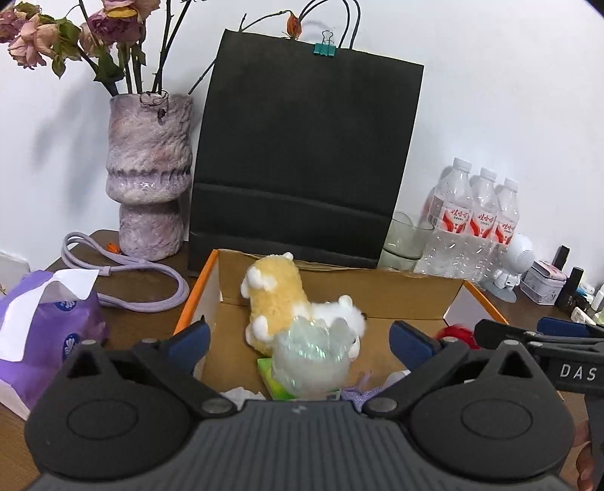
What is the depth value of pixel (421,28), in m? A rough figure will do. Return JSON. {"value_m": 0.32}
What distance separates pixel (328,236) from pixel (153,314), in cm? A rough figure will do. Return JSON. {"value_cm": 24}
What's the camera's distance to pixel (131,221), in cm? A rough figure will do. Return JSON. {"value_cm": 36}
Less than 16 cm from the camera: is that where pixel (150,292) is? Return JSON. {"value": false}
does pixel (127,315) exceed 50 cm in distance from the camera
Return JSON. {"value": false}
